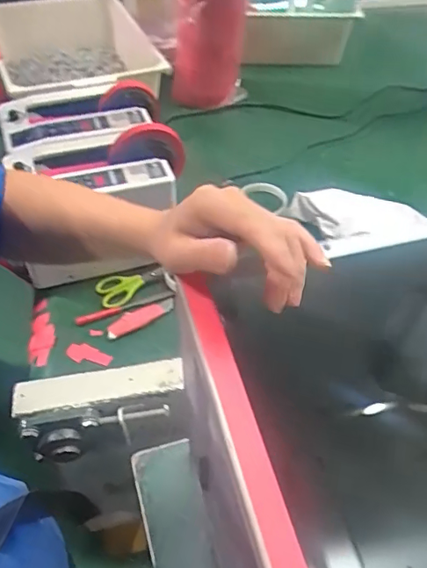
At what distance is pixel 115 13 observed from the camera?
112.1 centimetres

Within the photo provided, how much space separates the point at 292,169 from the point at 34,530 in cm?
82.6

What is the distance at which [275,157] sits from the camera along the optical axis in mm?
1064

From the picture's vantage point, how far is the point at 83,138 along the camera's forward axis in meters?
0.73

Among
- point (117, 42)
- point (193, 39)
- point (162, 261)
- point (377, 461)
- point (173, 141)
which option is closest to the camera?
point (162, 261)

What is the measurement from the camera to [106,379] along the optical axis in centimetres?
62.1

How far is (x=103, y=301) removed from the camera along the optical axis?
702 mm

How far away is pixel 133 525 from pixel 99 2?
1161 millimetres

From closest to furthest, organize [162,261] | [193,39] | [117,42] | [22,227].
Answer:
[162,261] → [22,227] → [193,39] → [117,42]

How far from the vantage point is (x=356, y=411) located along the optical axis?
0.60 metres

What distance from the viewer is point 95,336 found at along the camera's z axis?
25.97 inches

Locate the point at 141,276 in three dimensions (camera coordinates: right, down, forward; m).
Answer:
(-0.102, -0.011, 0.710)

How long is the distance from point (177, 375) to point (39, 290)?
0.791 feet

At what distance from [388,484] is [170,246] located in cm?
44.8

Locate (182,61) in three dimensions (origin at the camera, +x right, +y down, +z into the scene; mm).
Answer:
(-63, -452, 1046)

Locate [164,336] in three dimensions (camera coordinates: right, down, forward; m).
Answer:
(-0.065, 0.070, 0.664)

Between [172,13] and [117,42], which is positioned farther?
[117,42]

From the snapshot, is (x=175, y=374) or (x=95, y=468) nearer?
(x=175, y=374)

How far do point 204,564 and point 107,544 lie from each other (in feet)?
2.31

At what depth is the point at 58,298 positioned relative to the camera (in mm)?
715

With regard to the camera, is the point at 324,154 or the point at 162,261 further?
the point at 324,154

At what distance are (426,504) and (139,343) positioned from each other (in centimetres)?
40.0

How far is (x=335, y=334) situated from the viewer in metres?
0.45
